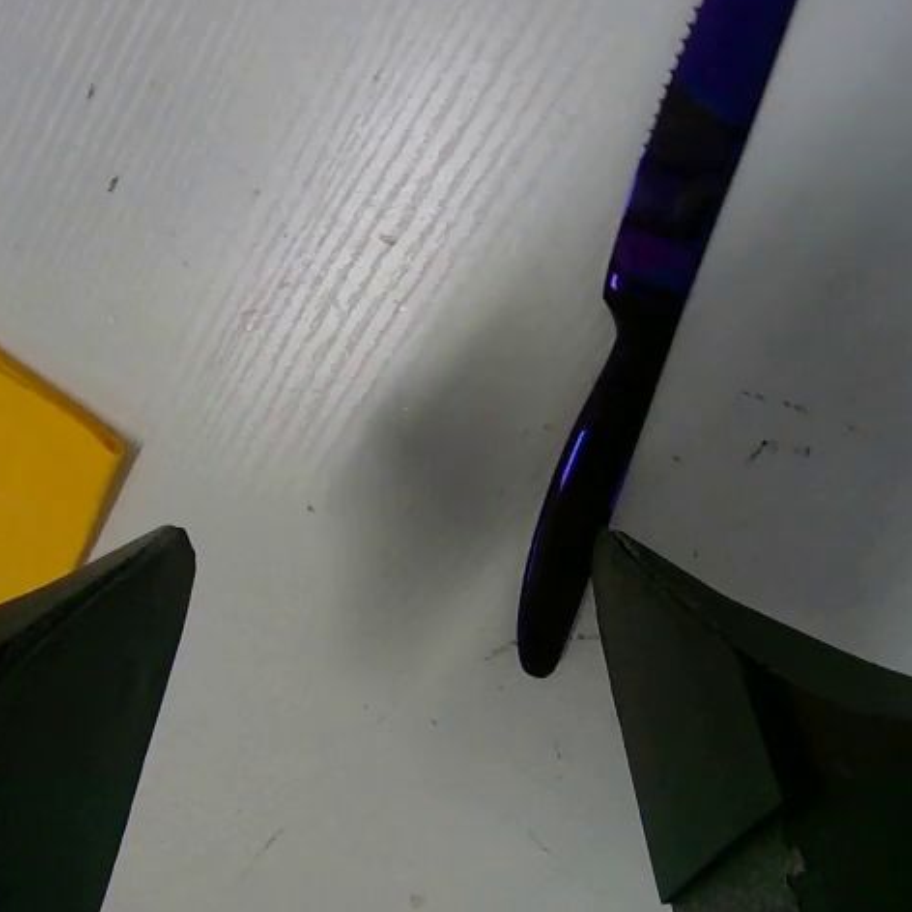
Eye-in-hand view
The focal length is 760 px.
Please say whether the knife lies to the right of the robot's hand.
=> yes
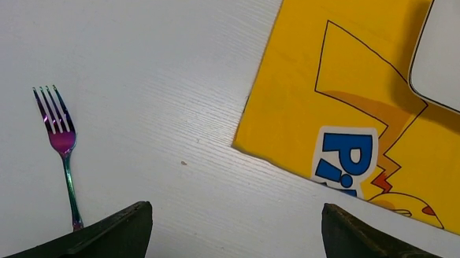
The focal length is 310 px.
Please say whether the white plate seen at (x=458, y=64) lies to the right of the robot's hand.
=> yes
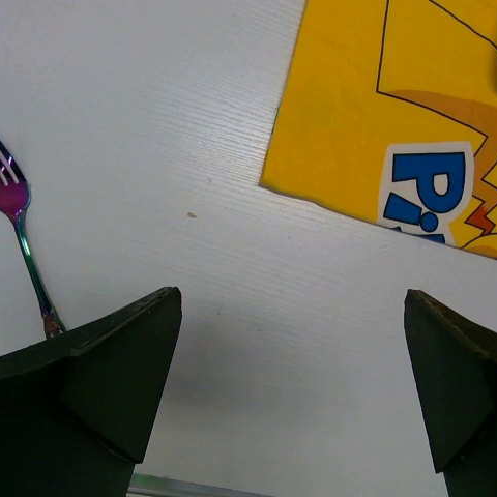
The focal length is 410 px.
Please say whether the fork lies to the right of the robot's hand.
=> no
